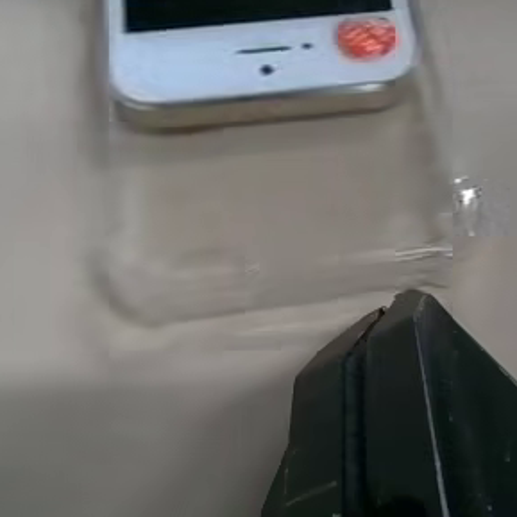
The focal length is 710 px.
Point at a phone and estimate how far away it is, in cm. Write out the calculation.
Pixel: (256, 4)
Edge pixels: (106, 11), (408, 2)
Apparent size = √((408 - 106)² + (11 - 2)²) = 302 px
True size ≈ 5.2 cm
Depth = focal length × true size / apparent size = 710 × 5.2 / 302 = 12.2 cm
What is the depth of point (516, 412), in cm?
6.8
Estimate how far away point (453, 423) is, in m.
0.065
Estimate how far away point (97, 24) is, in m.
0.128
